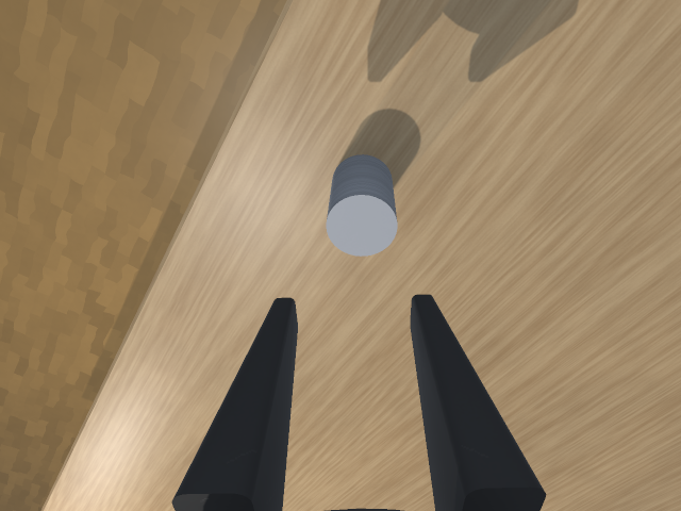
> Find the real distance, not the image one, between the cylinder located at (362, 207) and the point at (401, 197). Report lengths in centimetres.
4.6 centimetres
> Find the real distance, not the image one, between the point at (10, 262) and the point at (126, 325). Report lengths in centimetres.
31.0 centimetres
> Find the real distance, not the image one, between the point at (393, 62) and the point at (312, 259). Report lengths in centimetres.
10.1 centimetres
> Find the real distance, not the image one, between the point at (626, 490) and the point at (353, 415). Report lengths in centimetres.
22.4 centimetres
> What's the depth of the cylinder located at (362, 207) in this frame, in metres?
0.169 metres
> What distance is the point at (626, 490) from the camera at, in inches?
13.4 inches
